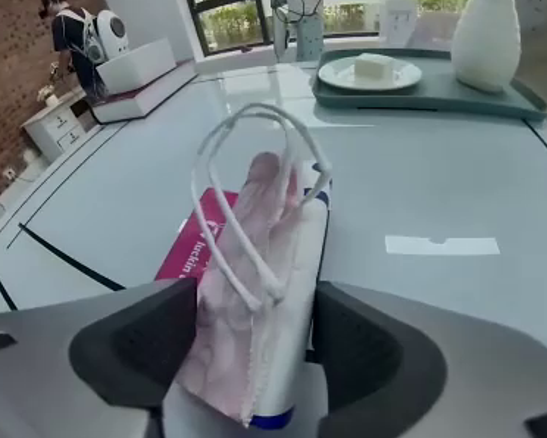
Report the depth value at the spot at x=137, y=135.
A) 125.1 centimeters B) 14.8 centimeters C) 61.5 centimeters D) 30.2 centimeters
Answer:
D
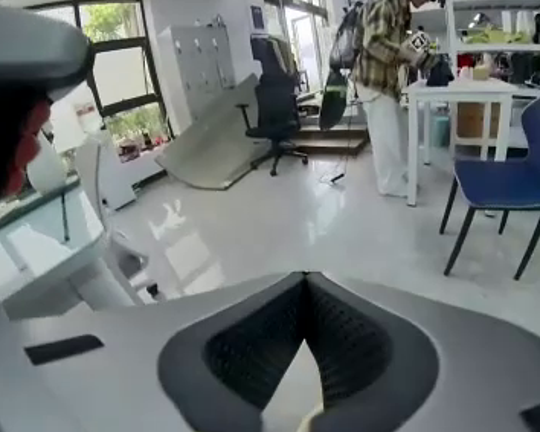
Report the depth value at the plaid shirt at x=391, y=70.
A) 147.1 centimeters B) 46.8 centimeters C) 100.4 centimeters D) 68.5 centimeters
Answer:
C
